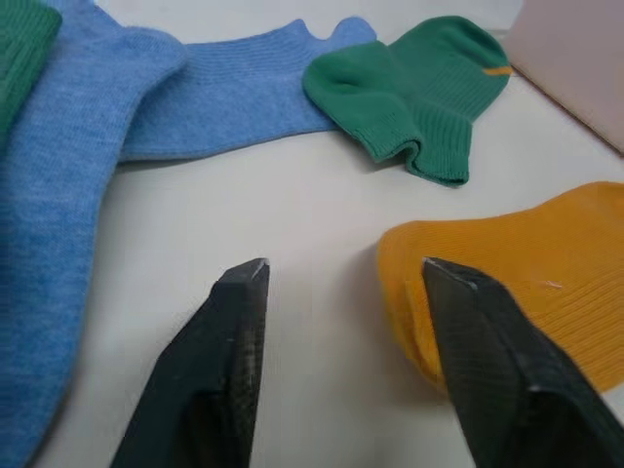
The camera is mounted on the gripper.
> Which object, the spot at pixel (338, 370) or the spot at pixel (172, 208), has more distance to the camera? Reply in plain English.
From the camera's viewpoint, the farther of the spot at pixel (338, 370) and the spot at pixel (172, 208) is the spot at pixel (172, 208).
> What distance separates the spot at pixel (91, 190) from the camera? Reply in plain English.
The depth of the spot at pixel (91, 190) is 0.109 m.
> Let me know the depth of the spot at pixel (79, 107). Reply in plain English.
The camera is separated from the spot at pixel (79, 107) by 0.125 m.
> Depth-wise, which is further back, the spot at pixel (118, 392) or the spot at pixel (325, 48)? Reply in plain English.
Comparing the spot at pixel (325, 48) and the spot at pixel (118, 392), the more distant object is the spot at pixel (325, 48).
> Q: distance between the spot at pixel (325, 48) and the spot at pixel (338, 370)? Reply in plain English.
The segment joining the spot at pixel (325, 48) and the spot at pixel (338, 370) has a length of 0.196 m.
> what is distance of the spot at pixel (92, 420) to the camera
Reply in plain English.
The distance between the lens and the spot at pixel (92, 420) is 0.087 m.
